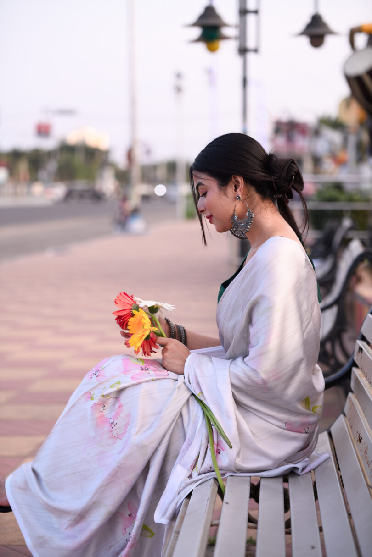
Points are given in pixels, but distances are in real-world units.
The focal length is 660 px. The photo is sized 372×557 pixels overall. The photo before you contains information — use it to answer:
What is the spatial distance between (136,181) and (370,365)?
73.3 ft

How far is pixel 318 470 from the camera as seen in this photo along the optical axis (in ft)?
7.02

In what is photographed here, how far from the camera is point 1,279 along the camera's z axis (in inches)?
404

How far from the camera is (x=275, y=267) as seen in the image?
2057 mm

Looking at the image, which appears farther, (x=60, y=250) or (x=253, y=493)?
(x=60, y=250)

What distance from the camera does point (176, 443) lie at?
208 centimetres

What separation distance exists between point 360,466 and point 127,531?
29.4 inches

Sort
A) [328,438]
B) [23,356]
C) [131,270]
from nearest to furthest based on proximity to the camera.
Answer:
[328,438] < [23,356] < [131,270]

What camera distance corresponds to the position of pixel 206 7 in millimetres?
8281

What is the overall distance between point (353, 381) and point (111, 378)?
0.92 m

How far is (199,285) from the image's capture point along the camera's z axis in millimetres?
9281

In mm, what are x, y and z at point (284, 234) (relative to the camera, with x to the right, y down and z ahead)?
(327, -147, 2201)

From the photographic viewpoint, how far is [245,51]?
25.8 ft

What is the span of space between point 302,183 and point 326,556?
1221mm

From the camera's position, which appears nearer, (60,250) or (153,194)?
(60,250)

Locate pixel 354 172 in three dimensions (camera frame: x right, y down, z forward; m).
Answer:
(5.58, -3.52, 21.89)

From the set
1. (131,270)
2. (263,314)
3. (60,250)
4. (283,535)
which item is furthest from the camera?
(60,250)

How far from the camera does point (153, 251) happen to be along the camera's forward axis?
596 inches

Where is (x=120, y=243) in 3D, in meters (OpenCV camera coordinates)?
(-1.75, -0.93, 17.62)

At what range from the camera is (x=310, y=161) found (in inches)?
2537

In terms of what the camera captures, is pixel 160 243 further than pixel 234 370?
Yes

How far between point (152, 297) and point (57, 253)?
693cm

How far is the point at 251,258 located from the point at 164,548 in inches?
37.3
